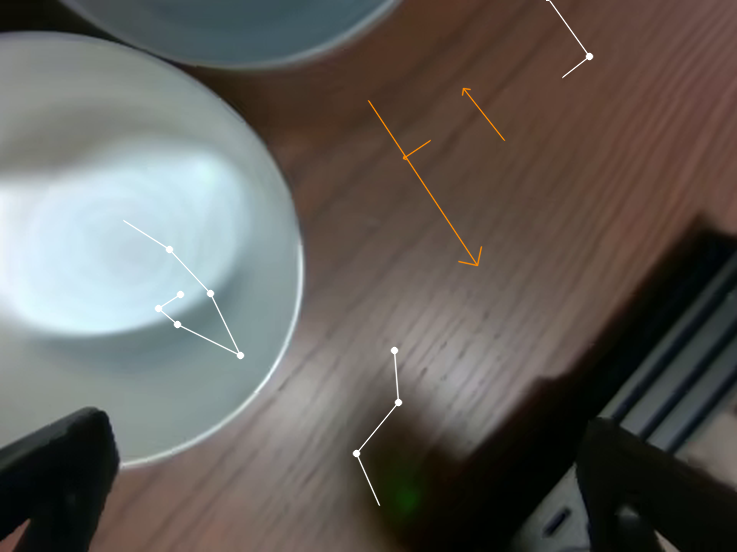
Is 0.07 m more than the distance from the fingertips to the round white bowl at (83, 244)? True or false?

False.

